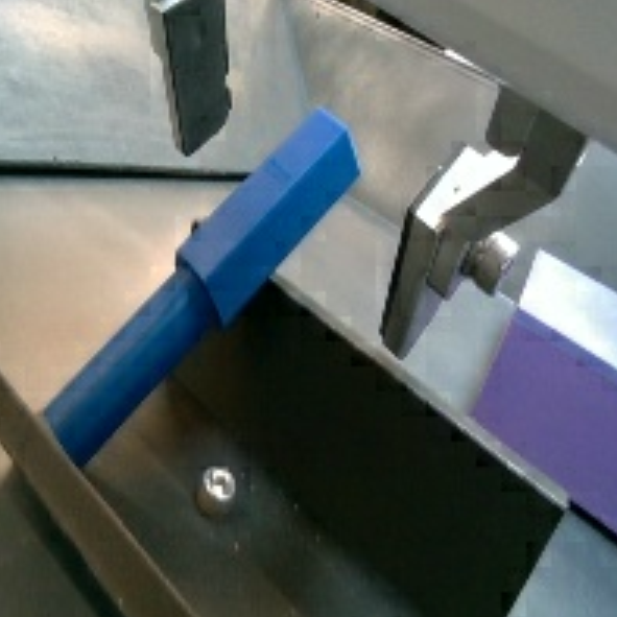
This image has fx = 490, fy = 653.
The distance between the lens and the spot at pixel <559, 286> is 0.325 metres.
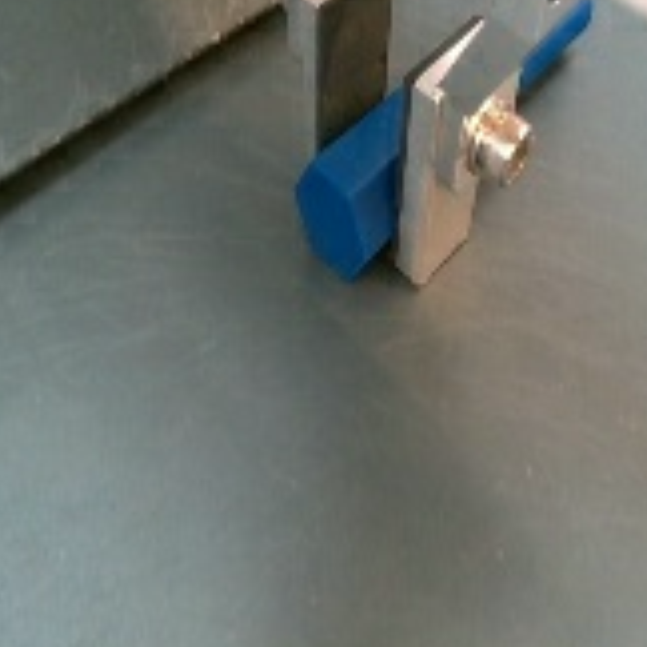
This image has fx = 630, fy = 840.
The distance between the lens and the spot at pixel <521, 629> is 0.105 metres.
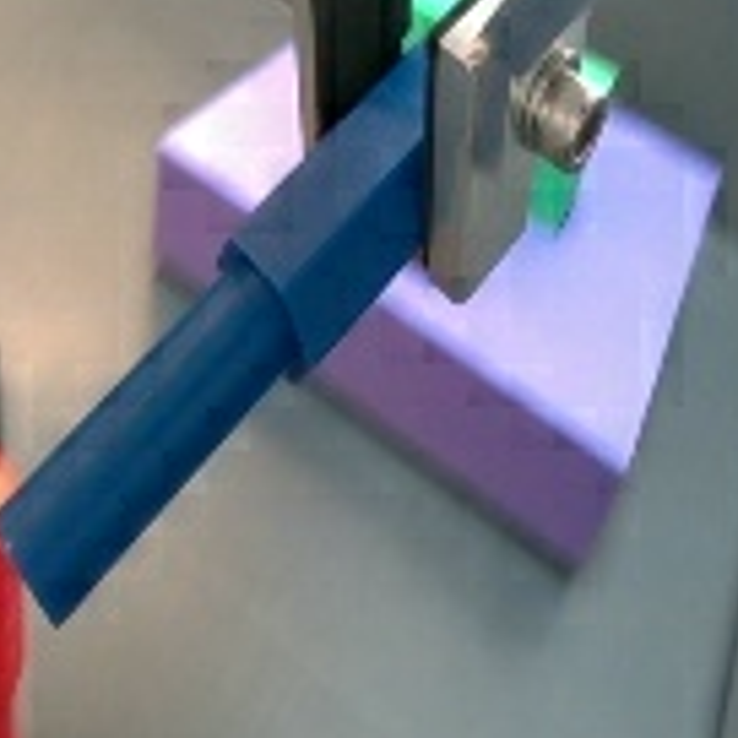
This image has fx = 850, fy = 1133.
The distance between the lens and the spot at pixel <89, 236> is 0.420 metres.
